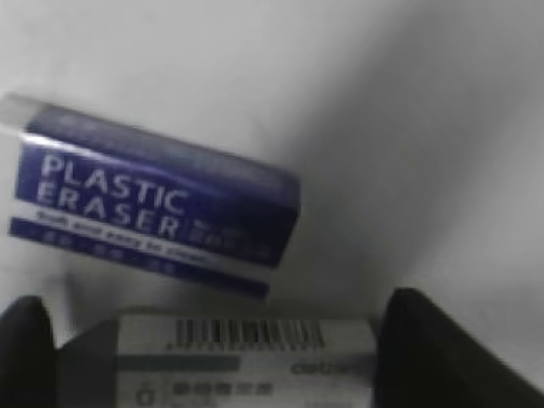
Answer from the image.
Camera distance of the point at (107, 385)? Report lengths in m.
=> approximately 0.113 metres
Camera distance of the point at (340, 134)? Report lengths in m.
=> approximately 0.113 metres
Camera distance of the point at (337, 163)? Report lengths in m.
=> approximately 0.115 metres
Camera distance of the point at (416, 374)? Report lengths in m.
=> approximately 0.103 metres
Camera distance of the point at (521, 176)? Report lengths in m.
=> approximately 0.116 metres
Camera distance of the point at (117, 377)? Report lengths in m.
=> approximately 0.113 metres
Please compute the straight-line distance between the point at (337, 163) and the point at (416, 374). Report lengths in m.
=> approximately 0.035 metres
